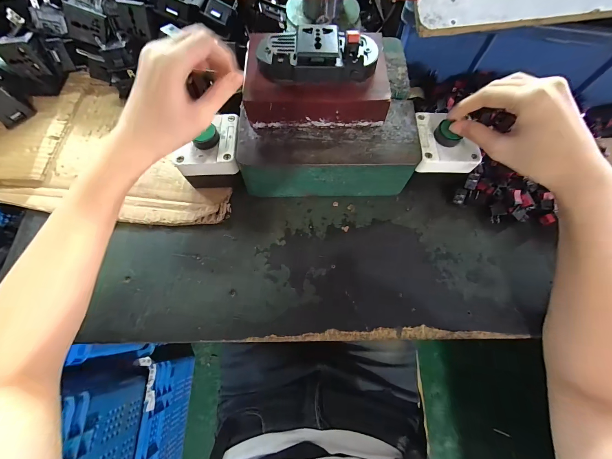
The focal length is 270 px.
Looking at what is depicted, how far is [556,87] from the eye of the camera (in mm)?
216

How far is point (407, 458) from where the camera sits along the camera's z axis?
32.6 centimetres

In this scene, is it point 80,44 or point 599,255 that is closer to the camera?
point 599,255

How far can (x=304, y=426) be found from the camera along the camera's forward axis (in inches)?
13.07

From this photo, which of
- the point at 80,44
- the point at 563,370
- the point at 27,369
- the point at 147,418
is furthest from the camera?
the point at 147,418

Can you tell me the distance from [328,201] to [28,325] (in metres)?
0.292

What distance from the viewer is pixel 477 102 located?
0.253 metres

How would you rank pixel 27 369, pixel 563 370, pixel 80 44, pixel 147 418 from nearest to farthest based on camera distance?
pixel 27 369 < pixel 563 370 < pixel 80 44 < pixel 147 418

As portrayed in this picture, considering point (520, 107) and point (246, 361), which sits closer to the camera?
point (520, 107)

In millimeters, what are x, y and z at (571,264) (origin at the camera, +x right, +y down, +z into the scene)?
(234, 31, 238)

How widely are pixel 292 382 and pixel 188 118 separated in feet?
1.209

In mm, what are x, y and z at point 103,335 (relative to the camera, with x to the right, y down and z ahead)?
(-201, 105, 268)

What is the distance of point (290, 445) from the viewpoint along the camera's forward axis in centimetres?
32.7

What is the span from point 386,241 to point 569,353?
195 mm

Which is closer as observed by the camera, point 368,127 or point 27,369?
point 27,369

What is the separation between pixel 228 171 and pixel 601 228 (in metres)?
0.334

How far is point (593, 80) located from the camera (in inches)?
13.28

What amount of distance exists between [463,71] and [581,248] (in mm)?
267

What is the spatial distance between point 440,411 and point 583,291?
86.6 cm

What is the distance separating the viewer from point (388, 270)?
1.012 ft

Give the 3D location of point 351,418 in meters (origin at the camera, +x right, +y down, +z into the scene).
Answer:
(0.060, 0.251, 0.360)

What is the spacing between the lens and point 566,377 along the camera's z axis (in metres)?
0.253

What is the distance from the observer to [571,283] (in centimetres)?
24.4
